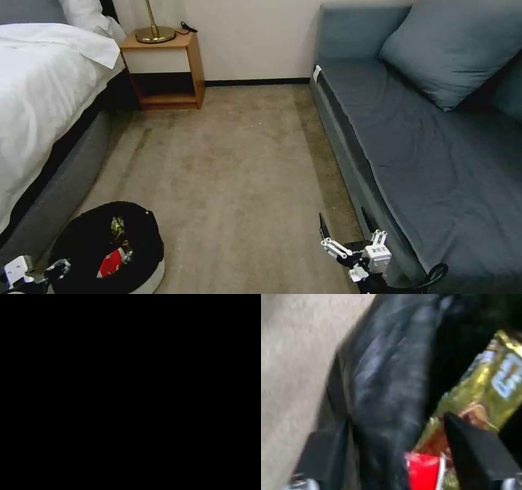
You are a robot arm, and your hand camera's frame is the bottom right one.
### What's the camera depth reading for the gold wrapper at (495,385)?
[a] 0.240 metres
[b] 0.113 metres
a

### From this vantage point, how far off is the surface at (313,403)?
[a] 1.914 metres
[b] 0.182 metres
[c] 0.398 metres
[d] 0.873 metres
c

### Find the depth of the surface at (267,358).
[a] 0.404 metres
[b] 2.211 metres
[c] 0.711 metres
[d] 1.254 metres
a

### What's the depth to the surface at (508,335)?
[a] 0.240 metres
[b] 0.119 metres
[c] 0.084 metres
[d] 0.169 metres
a

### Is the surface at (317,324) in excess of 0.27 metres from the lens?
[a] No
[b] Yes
b

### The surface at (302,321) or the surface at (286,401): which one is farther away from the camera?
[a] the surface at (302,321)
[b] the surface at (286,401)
a

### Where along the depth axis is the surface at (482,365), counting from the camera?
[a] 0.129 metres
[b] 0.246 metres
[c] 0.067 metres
b

